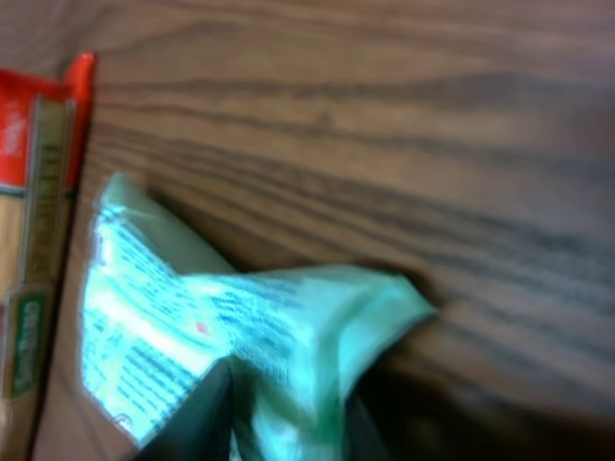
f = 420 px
| the surface at (x=559, y=27) range from camera | 7.4cm. |
| Euclidean the surface at (x=481, y=273)–the surface at (x=37, y=329) | 23.7cm. |
| how much farther the surface at (x=37, y=329) is than the surface at (x=105, y=261) | 9.0cm. |
| distance from the surface at (x=117, y=187) to the surface at (x=105, y=261) | 3.2cm. |
| the surface at (x=73, y=299) camera distance | 21.1cm. |
| the surface at (x=481, y=273) depth | 8.3cm. |
| nearer to lens (the surface at (x=214, y=306) / the surface at (x=117, y=187)) | The surface at (x=214, y=306). |
